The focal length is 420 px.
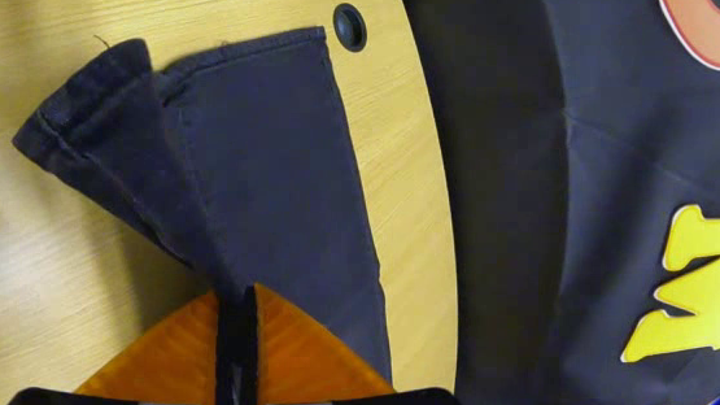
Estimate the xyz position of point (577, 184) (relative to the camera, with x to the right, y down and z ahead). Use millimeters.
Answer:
(315, -11, 537)

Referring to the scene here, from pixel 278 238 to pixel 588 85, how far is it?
43.0cm

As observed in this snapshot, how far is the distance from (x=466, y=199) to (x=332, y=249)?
34.3cm

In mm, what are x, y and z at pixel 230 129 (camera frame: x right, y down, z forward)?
(-92, -59, 279)

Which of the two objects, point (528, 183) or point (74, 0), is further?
point (528, 183)

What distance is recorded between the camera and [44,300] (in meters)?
0.183

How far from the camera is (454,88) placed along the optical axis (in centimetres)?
57.2

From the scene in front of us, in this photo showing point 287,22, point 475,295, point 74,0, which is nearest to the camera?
point 74,0

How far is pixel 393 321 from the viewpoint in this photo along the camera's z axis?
0.529 m

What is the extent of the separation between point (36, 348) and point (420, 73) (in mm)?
544

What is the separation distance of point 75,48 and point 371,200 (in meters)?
0.336

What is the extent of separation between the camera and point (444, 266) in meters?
0.653

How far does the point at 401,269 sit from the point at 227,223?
29.4 cm

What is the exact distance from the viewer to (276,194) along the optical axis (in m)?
0.325

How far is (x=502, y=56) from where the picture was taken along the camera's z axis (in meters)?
0.503

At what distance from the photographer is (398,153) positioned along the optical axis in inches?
19.61

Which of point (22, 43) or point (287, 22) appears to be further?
point (287, 22)

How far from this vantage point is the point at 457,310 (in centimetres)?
78.0

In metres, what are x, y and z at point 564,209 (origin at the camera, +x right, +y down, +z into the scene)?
(0.309, 0.026, 0.569)

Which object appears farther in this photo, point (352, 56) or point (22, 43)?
point (352, 56)

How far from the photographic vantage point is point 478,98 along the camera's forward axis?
55.9 centimetres

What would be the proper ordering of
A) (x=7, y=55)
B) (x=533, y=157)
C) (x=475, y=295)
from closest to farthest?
(x=7, y=55), (x=533, y=157), (x=475, y=295)

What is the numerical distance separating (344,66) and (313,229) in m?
0.185
